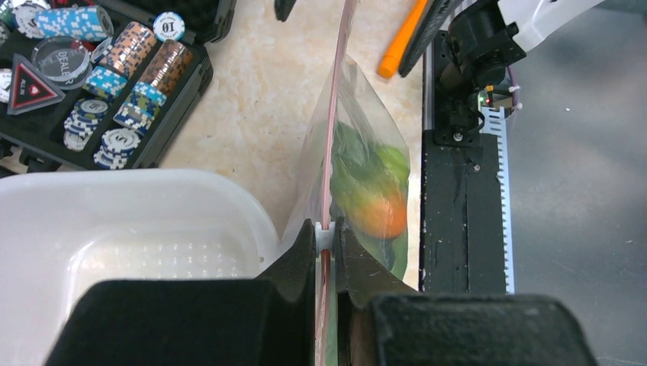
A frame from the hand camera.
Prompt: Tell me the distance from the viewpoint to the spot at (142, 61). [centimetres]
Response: 41.0

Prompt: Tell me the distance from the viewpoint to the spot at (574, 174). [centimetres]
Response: 49.8

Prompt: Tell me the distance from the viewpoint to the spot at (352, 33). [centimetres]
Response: 52.3

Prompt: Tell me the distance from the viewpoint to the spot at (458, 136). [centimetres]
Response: 48.0

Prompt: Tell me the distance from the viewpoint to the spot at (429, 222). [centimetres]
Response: 45.6

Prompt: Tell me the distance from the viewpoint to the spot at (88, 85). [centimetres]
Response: 37.9

